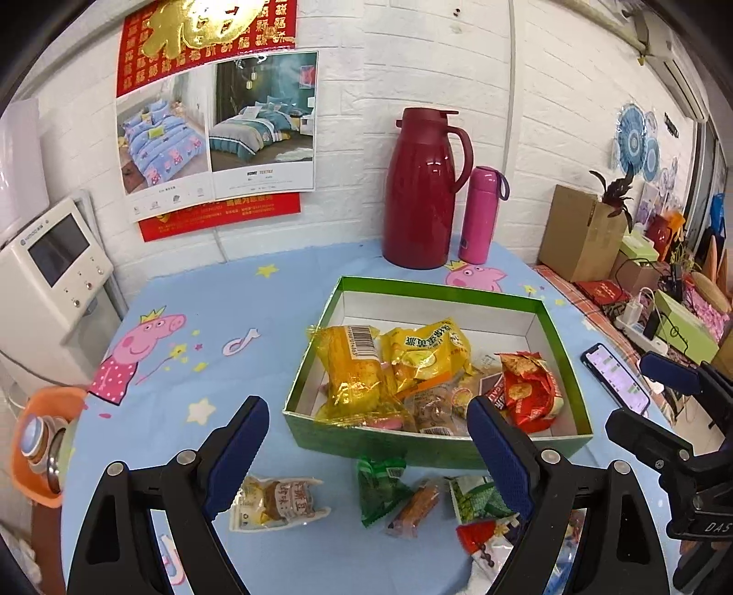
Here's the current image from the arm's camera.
Let me know the depth of the barcode @ (x=363, y=343). In centimeters, please.
Answer:
24.0 centimetres
Could you check which is nearer to the camera, the pink bottle @ (x=479, y=214) or the point at (x=146, y=365)?
Answer:
the point at (x=146, y=365)
Pick the nearer of the green packet @ (x=380, y=490) and the counter @ (x=228, y=311).
Answer:
the green packet
Which one's further back, the point at (x=491, y=201) or the green box @ (x=425, y=446)?
Answer:
the point at (x=491, y=201)
Of the two, the dark red jug @ (x=423, y=192) and the pale packet @ (x=274, y=503), which is closest to the camera?
Answer:
the pale packet
is the point at (x=293, y=440) behind the point at (x=322, y=307) depth-wise
Answer:
no
How far from the camera would you say the point at (x=182, y=207) is (centimeters)?
Answer:
42.8 centimetres
Say the depth of the point at (x=423, y=271). In centimeters, please.
Answer:
52.5 centimetres
